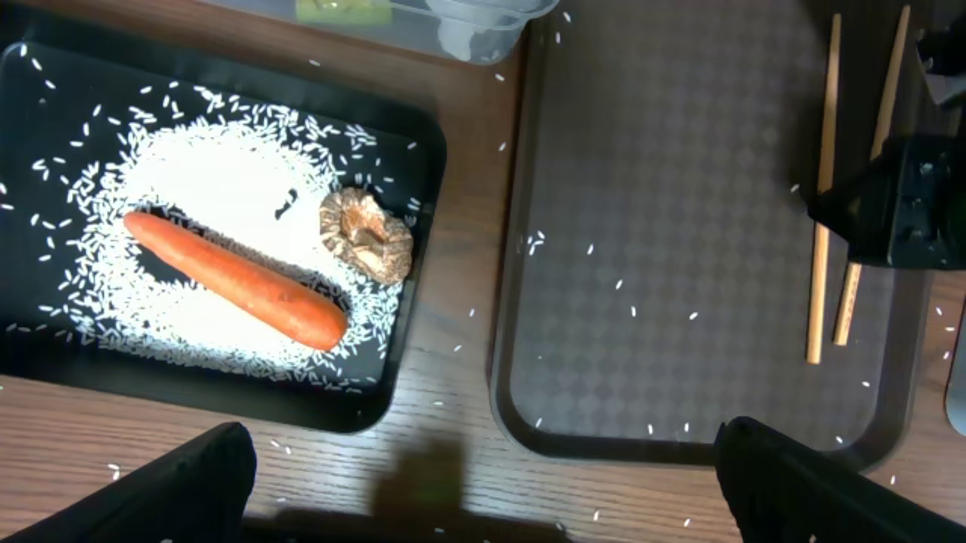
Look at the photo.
Is less or more of the orange carrot found on the photo's right half than on its left half?
A: more B: less
=> B
If someone blew on the orange carrot from the side facing the middle of the photo, which way would it drift in the image, left or right?
A: right B: left
=> B
With pixel x increasing to the right, is the image centre's x minus the black tray at pixel x=106, y=61's x-coordinate negative or positive?
A: positive B: negative
=> A
